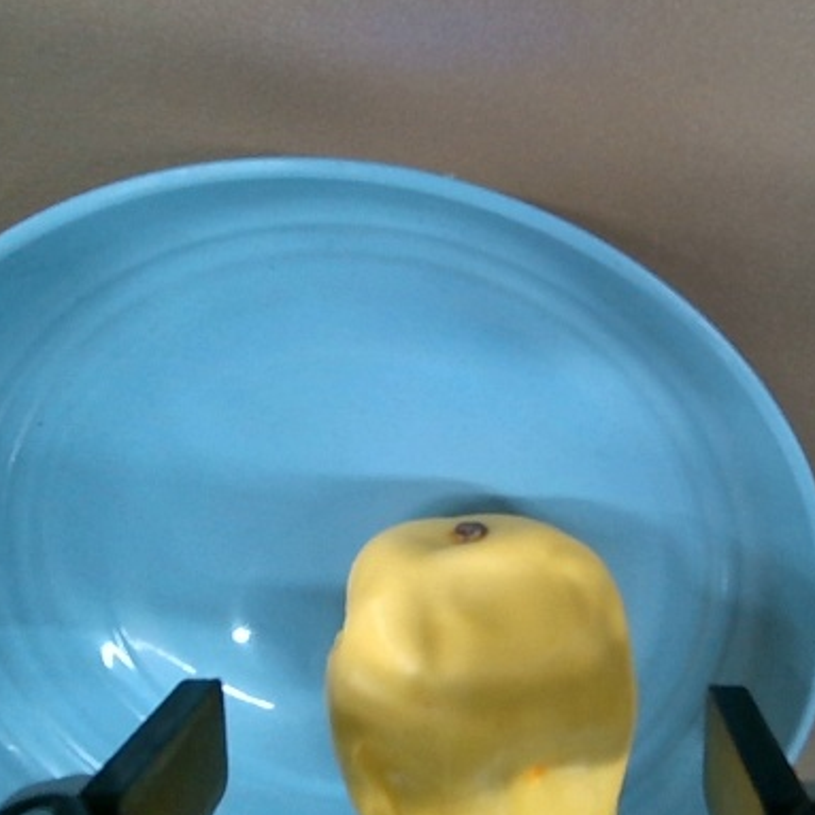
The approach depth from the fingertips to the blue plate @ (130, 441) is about 0.7 cm.
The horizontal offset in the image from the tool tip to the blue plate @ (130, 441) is 6.9 cm to the left.
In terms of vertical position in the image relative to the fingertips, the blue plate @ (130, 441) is further up.
